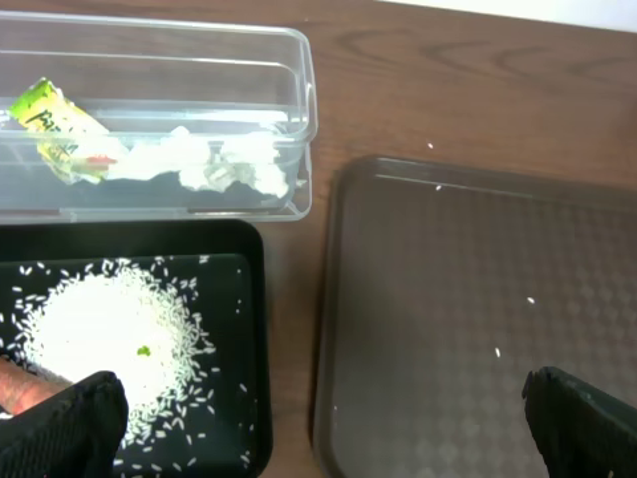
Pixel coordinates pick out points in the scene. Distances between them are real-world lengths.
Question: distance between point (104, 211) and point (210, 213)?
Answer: 3.6 inches

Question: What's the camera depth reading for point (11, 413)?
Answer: 10.7 inches

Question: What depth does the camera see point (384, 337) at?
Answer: 13.5 inches

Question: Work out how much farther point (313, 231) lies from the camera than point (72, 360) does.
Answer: 3.1 inches

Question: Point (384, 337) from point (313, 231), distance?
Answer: 4.4 inches

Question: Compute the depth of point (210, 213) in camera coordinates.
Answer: 15.2 inches

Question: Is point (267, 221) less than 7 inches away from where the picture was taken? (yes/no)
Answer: no

